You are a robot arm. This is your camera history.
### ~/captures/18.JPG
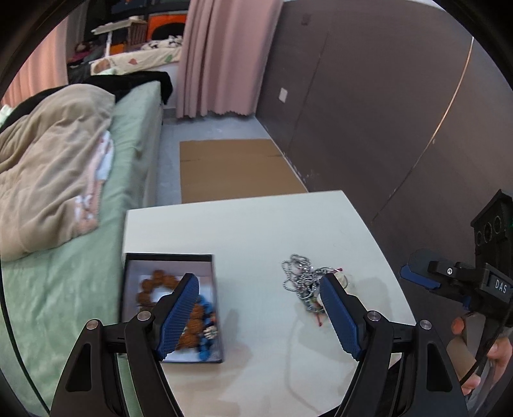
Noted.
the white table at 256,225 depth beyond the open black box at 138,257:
14 centimetres
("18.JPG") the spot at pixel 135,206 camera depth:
38 centimetres
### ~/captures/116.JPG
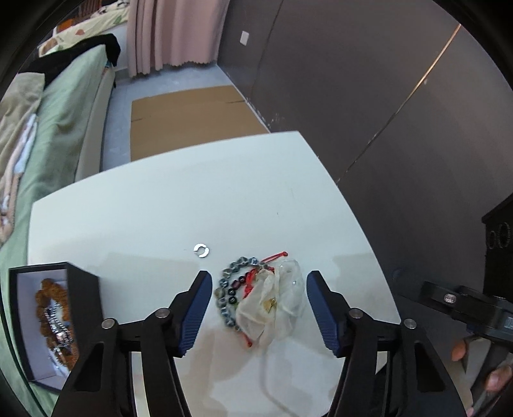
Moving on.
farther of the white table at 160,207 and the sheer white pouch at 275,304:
the white table
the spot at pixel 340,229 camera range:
24 centimetres
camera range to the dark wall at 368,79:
41 centimetres
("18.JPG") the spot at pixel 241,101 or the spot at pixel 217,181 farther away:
the spot at pixel 241,101
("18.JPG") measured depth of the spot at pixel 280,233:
33 centimetres
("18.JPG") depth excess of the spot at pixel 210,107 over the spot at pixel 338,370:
125 centimetres
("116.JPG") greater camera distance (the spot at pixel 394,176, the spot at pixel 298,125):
the spot at pixel 298,125
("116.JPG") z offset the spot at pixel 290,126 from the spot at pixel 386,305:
61 centimetres
